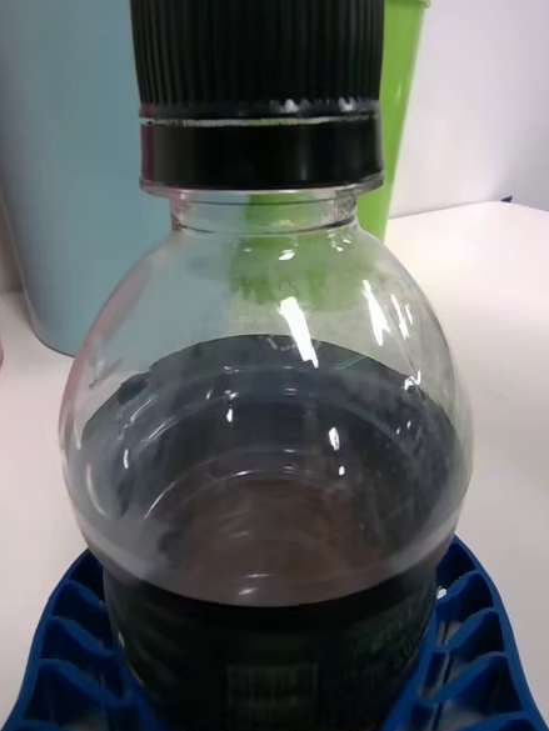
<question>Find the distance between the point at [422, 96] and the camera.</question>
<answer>about 22.6 in</answer>
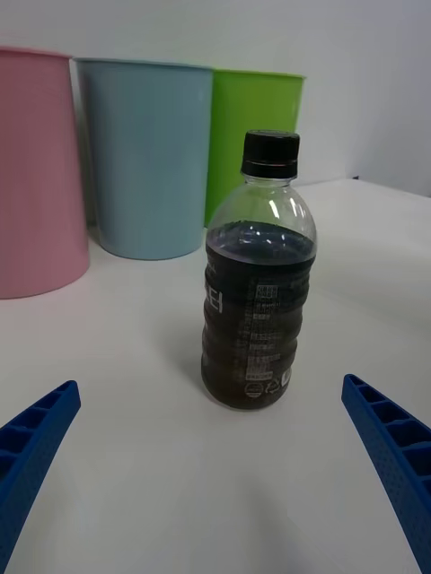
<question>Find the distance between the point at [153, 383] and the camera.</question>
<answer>about 10.7 in</answer>
